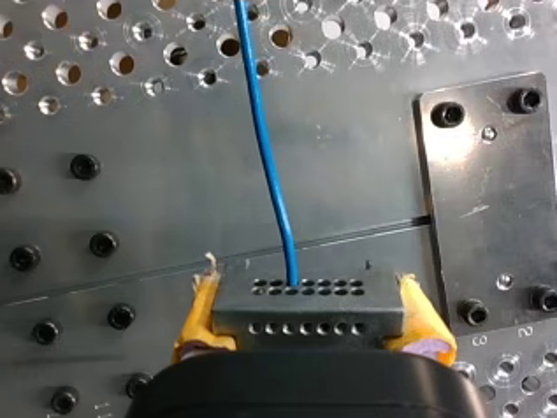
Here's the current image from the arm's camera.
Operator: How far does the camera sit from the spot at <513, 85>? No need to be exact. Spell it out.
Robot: eight inches
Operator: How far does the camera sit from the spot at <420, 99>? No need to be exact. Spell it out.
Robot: eight inches
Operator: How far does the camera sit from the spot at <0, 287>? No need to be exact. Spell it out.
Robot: eight inches
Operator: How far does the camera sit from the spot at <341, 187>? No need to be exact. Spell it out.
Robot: eight inches
